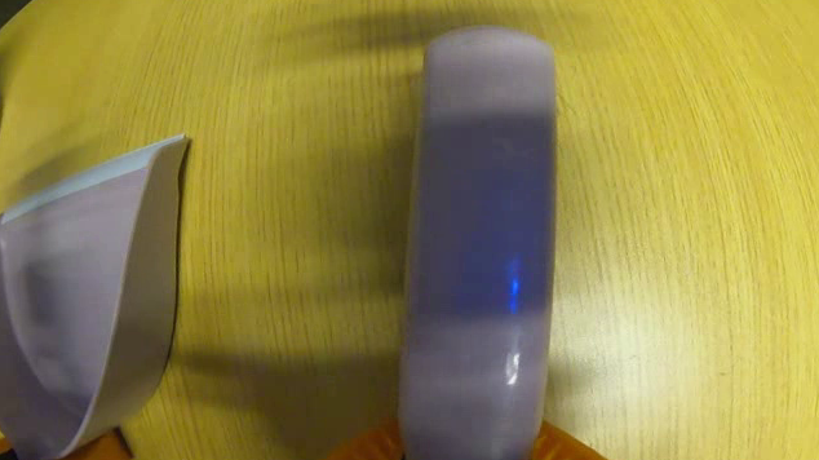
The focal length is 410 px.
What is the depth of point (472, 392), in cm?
9.5
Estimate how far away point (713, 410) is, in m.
0.131
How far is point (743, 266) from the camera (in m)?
0.137
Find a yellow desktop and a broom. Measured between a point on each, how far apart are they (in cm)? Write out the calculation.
Yellow desktop: at (787, 166), depth ≈ 14.1 cm
Broom: at (477, 266), depth ≈ 9.7 cm
Gap in the image plane ≈ 15.5 cm
Depth gap = 14.1 - 9.7 = 4.4 cm
Total distance = sqrt(gap in the image plane^2 + depth gap^2) = sqrt(15.5^2 + 4.4^2) = 16.1 cm
